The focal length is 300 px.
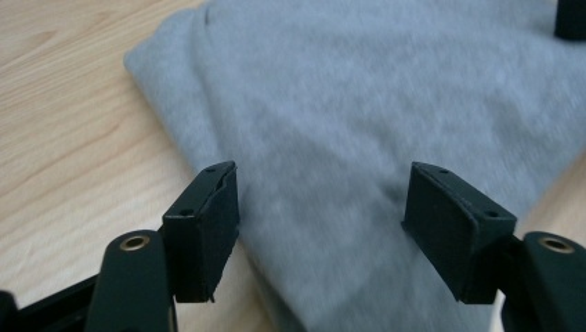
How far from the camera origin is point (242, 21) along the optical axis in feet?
0.576

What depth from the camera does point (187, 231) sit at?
68mm

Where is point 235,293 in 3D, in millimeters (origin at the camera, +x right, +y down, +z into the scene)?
(-23, 51, 120)

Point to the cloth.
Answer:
(360, 125)

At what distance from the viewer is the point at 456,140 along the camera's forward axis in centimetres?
12.4

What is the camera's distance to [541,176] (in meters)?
0.112

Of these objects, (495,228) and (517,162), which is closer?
(495,228)

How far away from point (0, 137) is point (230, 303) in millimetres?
143

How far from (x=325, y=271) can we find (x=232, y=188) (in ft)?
0.127

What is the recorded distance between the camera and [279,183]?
110 millimetres

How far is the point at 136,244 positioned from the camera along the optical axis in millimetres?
68

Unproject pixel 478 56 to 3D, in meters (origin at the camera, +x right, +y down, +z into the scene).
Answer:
(0.096, -0.057, 0.154)

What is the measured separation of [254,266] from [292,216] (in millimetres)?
21

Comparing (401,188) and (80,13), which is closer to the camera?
(401,188)

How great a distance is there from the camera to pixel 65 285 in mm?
118

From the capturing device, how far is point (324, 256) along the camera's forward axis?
0.314 ft

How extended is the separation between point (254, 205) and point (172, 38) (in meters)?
0.116

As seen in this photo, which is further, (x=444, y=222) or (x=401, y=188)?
(x=401, y=188)
